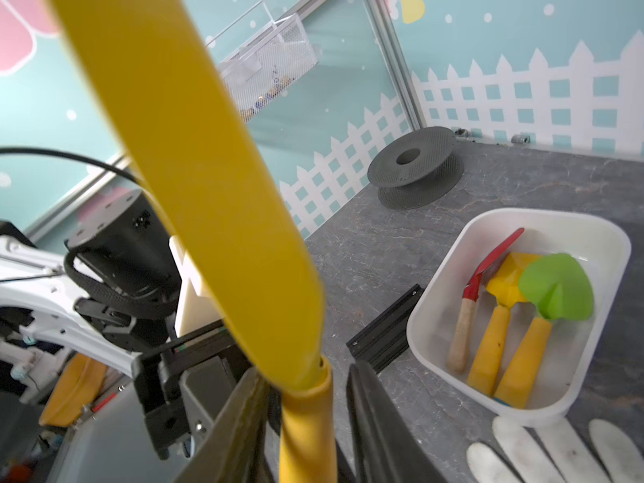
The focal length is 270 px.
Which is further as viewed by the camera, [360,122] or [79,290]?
[360,122]

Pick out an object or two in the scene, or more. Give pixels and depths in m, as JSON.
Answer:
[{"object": "green blade", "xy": [555, 288], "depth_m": 0.346}, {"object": "white box", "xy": [596, 233], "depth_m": 0.343}, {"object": "yellow blade", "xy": [511, 280], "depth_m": 0.375}, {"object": "red blade", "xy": [496, 255], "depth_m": 0.379}, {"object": "storage box", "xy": [555, 227], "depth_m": 0.379}]

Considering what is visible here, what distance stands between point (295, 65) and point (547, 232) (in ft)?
1.572

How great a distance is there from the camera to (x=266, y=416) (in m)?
0.087

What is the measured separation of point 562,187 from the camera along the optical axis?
457 mm

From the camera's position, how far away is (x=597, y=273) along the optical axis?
356 mm

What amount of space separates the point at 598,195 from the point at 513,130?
237 millimetres

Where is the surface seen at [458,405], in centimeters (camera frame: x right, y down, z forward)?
(16.4, 18.5, 34.3)

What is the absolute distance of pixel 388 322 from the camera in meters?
0.438

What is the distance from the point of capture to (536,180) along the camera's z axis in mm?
490

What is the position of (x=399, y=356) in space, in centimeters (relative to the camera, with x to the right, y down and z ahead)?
(11.5, 16.0, 41.6)

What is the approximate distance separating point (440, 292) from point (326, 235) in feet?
1.190

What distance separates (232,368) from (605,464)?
0.341m

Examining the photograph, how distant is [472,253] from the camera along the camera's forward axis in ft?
1.410

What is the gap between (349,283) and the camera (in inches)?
22.18

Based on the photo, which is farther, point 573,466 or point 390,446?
point 573,466

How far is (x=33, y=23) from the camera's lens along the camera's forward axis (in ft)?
1.430

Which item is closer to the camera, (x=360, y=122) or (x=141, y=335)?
(x=141, y=335)
